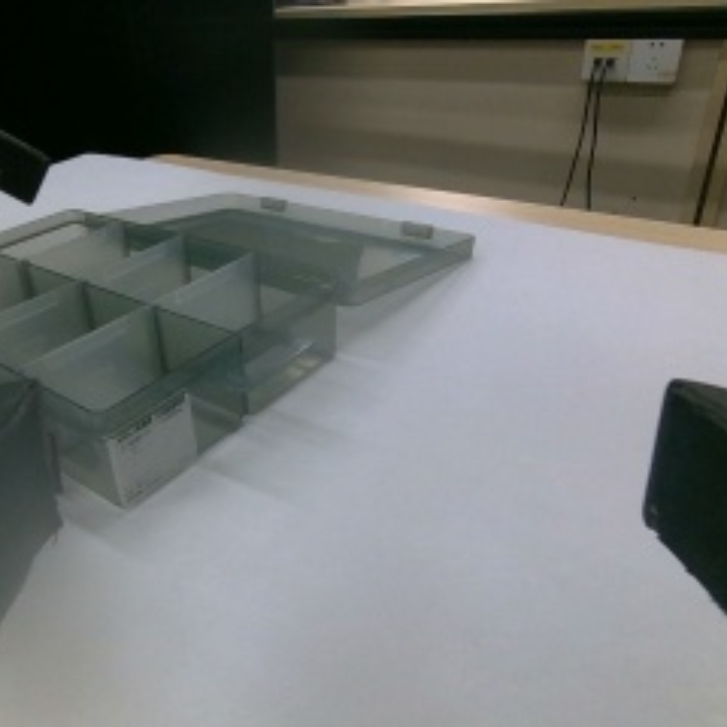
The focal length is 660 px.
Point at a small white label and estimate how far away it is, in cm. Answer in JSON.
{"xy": [156, 446], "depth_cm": 22.3}
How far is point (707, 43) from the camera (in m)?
1.20
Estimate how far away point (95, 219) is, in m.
0.38
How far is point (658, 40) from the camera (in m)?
1.23
